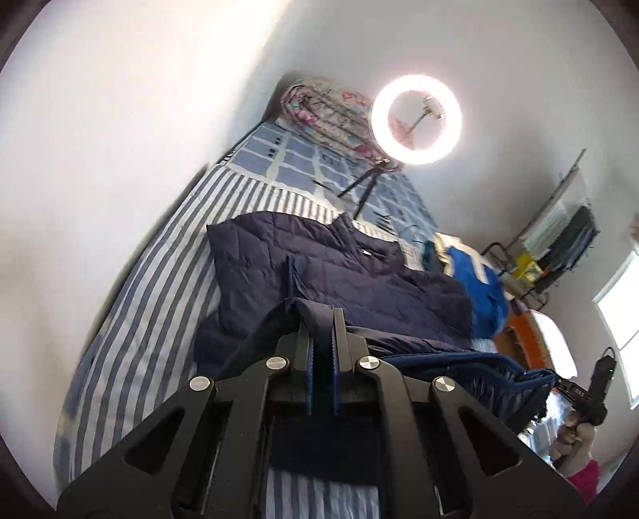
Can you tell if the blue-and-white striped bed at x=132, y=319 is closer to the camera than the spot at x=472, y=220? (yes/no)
Yes

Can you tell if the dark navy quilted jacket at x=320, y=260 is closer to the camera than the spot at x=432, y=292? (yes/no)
Yes

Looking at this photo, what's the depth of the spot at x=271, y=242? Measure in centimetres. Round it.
Approx. 43 centimetres

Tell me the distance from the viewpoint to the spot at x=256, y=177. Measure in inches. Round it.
Approx. 26 inches

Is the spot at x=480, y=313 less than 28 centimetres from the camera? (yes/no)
No

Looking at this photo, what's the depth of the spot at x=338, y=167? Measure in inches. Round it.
Approx. 40 inches

